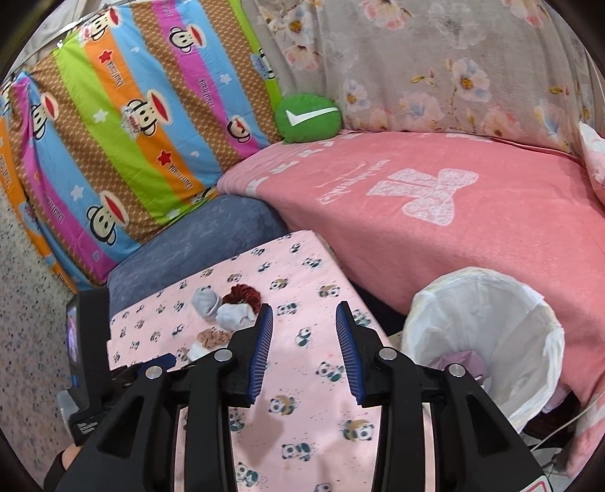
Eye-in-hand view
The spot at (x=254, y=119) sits 104 cm from the camera.
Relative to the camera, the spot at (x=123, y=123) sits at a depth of 61 cm.
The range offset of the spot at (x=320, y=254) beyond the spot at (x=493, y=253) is 19 cm.
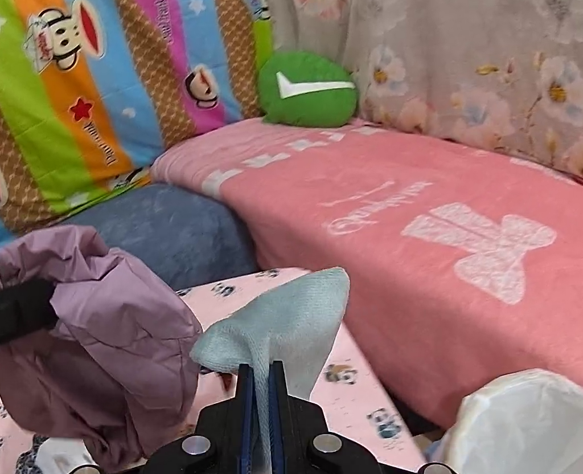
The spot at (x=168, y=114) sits 98 cm from the camera.
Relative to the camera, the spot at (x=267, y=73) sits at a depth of 116 cm.
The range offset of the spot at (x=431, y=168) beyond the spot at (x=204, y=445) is 71 cm.
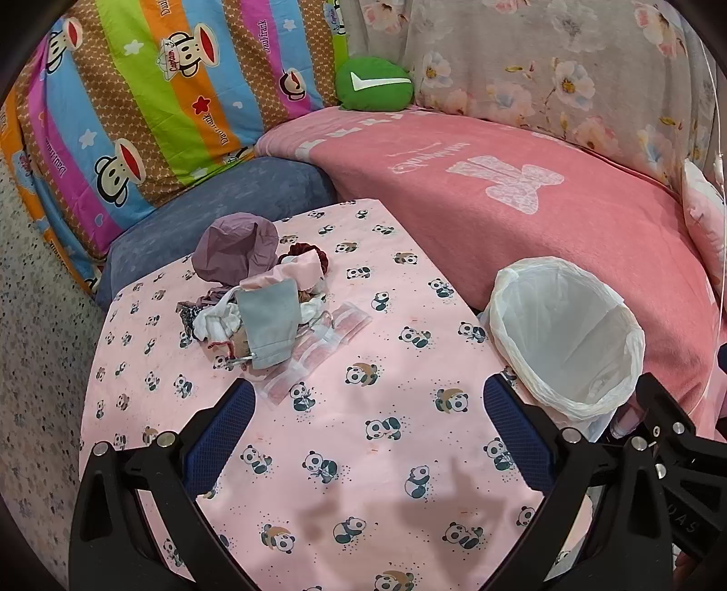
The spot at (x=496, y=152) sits 61 cm from the camera.
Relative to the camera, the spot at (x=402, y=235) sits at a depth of 46 cm.
